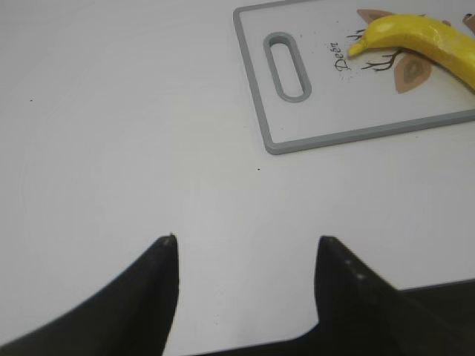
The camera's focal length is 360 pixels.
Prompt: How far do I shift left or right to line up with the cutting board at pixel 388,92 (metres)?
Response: Right: 0.163 metres.

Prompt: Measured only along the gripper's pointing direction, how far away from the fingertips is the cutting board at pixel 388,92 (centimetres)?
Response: 31.5 centimetres.

